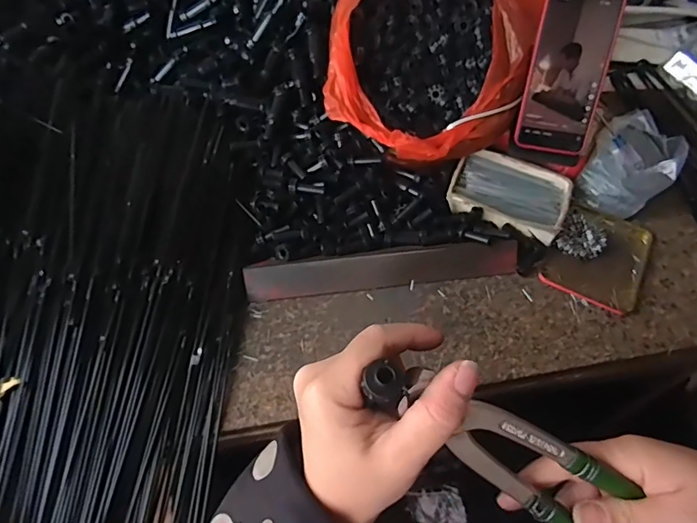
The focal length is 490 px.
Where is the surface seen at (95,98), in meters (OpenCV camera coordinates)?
(-0.292, -0.190, 0.598)

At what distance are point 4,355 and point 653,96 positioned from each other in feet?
2.665

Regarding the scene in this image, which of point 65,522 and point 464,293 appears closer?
point 65,522

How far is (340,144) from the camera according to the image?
0.551m

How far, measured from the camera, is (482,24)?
1.719ft

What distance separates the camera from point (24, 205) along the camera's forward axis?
0.505 metres

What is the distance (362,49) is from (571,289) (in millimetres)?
347

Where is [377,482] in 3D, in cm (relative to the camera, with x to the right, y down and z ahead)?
(1.4, 10.2, 22.5)

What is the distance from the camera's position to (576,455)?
0.786 feet

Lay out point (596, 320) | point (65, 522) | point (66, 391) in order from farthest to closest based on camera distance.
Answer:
point (596, 320) → point (66, 391) → point (65, 522)

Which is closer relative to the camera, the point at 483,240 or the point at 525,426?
the point at 525,426

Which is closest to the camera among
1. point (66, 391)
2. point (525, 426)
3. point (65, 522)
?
point (525, 426)

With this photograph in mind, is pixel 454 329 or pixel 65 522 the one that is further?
pixel 454 329

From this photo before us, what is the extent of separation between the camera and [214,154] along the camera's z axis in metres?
0.564

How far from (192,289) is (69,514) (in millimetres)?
207

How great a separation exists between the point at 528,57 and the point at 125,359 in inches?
19.78

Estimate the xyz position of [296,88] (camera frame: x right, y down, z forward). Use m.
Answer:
(-0.058, -0.196, 0.569)

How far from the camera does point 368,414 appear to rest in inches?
9.13

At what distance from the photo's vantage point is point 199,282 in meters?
0.498

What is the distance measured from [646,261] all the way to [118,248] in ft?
1.819

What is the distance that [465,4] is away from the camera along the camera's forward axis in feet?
1.787

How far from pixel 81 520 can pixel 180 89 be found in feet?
1.523

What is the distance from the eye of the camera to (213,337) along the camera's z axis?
481 millimetres
